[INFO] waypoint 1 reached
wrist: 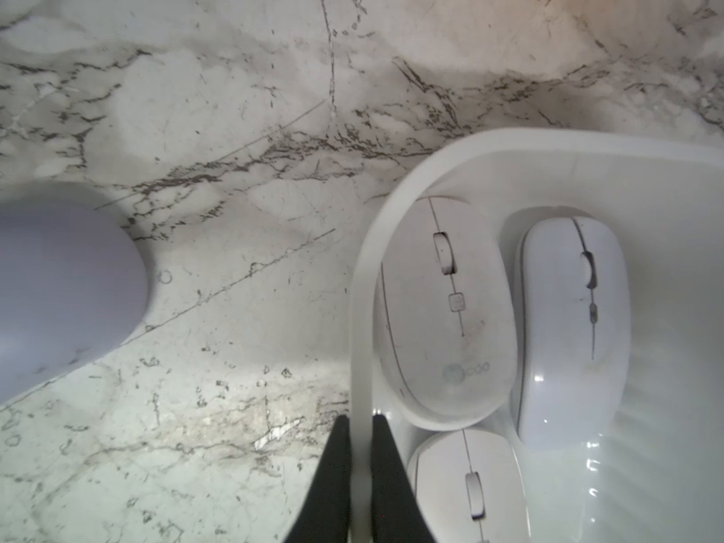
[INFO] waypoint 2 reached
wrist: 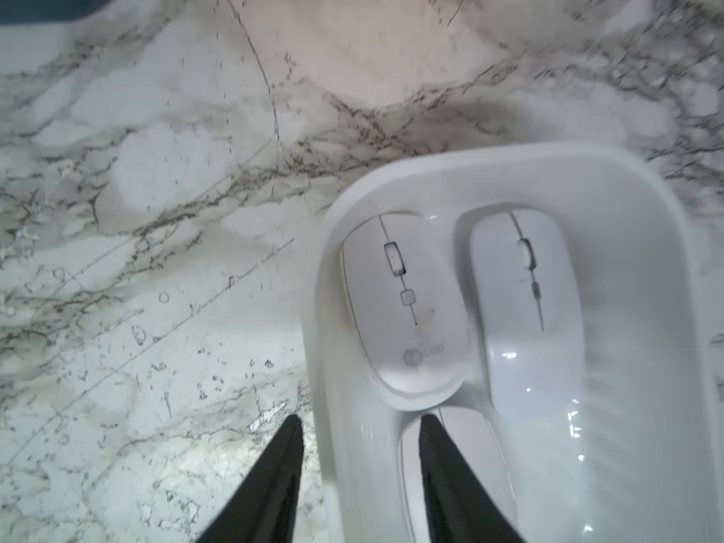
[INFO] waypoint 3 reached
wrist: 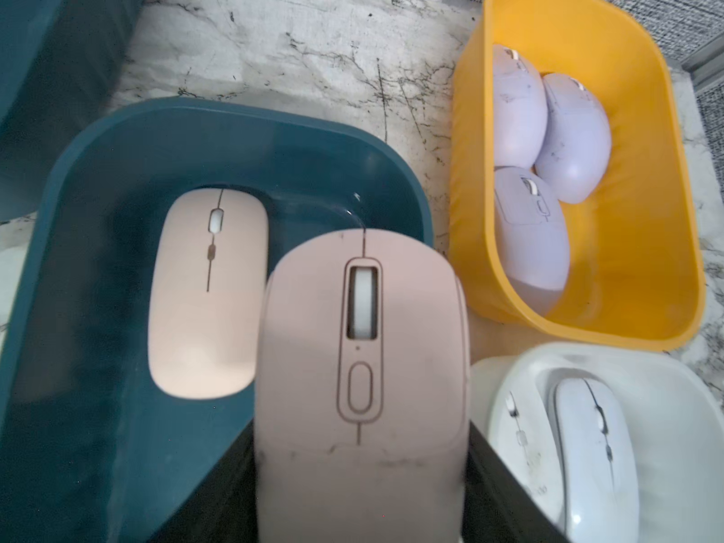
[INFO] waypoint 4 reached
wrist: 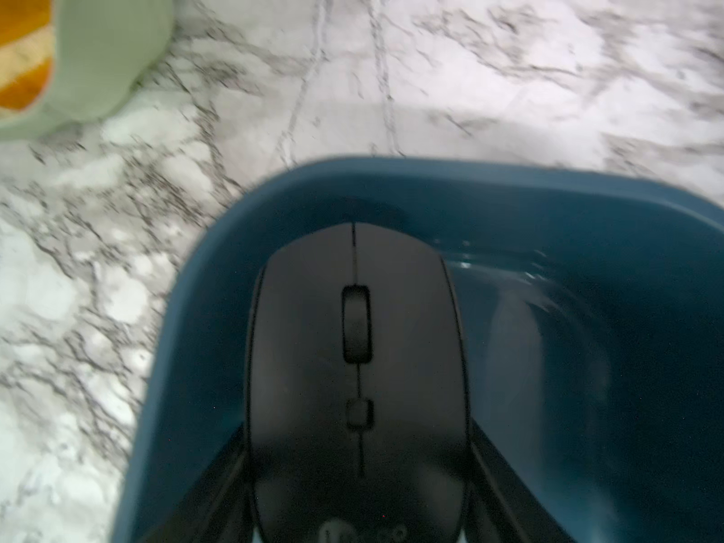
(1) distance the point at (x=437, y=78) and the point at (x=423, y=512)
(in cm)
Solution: 17.4 centimetres.
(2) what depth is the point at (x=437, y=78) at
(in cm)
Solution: 16.0 centimetres.
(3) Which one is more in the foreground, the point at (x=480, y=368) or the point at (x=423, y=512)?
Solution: The point at (x=423, y=512).
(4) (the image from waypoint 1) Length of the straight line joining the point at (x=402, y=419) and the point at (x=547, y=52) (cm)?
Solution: 18.2 centimetres.
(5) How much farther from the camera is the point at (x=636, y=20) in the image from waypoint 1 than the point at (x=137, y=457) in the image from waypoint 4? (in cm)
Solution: 8.2 centimetres.
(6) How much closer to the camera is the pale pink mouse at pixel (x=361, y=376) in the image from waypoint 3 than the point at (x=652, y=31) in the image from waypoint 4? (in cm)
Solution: 8.3 centimetres.
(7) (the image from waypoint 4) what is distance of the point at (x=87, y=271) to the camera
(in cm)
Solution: 16.1 centimetres.
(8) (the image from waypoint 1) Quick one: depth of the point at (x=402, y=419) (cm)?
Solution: 13.1 centimetres.
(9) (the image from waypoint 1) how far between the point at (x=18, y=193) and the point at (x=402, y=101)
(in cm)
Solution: 16.1 centimetres.
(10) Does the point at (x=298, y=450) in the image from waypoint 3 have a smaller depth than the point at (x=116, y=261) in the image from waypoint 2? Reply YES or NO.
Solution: YES.
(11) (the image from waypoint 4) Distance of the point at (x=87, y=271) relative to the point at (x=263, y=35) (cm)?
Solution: 15.4 centimetres.
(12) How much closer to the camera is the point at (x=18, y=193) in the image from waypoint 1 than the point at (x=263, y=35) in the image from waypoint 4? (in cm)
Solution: 5.4 centimetres.
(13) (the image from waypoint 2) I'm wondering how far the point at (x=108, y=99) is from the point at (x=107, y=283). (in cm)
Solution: 9.3 centimetres.
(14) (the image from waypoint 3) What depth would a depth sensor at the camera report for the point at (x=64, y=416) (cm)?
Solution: 13.2 centimetres.
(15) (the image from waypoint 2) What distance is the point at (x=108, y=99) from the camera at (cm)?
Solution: 16.5 centimetres.
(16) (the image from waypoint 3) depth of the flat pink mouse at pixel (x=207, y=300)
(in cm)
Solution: 15.5 centimetres.
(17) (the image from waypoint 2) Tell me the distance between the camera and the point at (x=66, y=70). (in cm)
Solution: 16.3 centimetres.
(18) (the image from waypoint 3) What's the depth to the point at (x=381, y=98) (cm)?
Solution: 25.2 centimetres.
